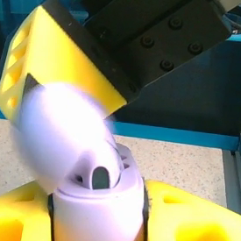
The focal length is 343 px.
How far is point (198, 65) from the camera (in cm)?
68.6
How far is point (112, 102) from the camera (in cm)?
14.3
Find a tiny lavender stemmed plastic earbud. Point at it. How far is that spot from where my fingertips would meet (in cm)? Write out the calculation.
Where the fingertips would meet: pixel (100, 201), depth ≈ 9.3 cm
Tiny lavender stemmed plastic earbud: pixel (102, 175), depth ≈ 6.8 cm
Ahead = object depth − fingertip depth = 6.8 − 9.3 = -2.5 cm
Right of the fingertips ≈ 0.0 cm
Down from the fingertips ≈ -1.5 cm
Total distance = √(ahead² + right² + down²) = √((-2.5)² + 0.0² + (-1.5)²) = 2.9 cm
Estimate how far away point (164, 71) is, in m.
0.164
